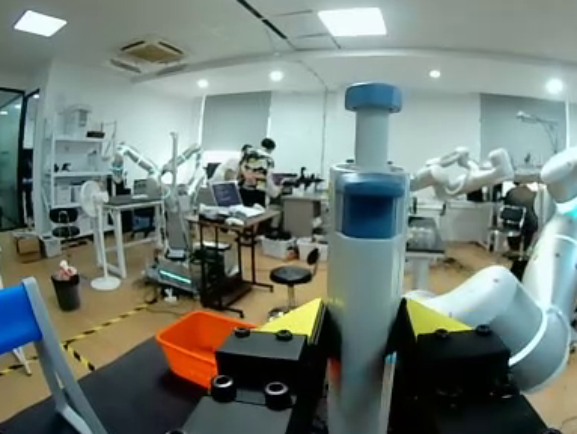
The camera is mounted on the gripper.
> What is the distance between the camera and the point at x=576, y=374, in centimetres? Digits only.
115.7
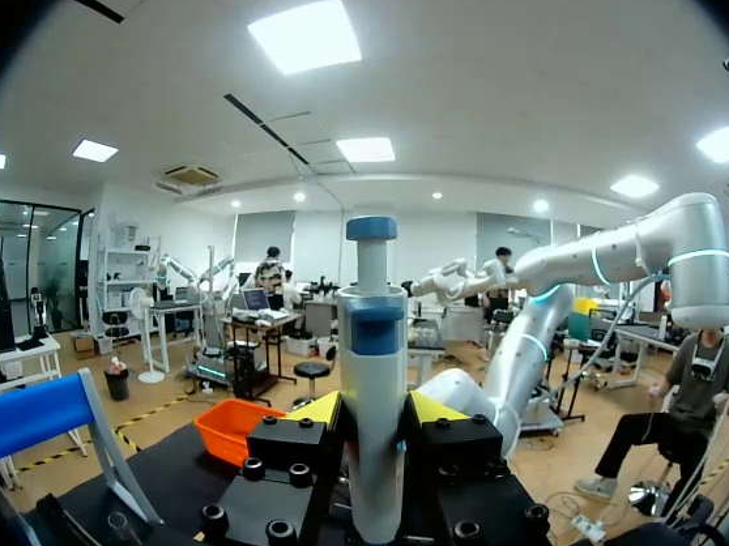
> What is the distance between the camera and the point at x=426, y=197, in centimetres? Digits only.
450.7
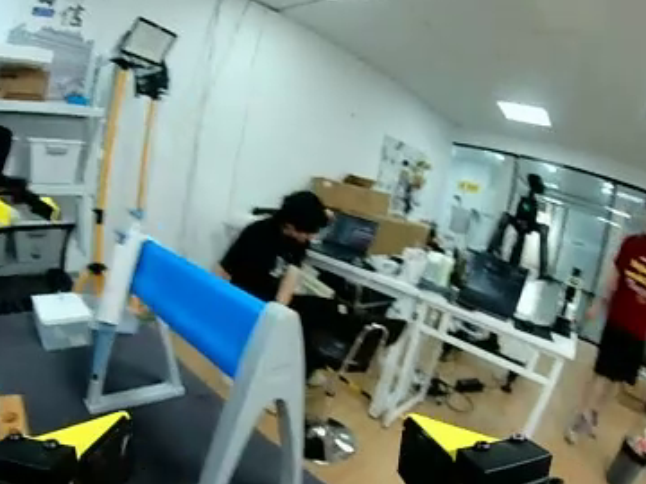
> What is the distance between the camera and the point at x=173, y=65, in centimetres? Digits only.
234.5
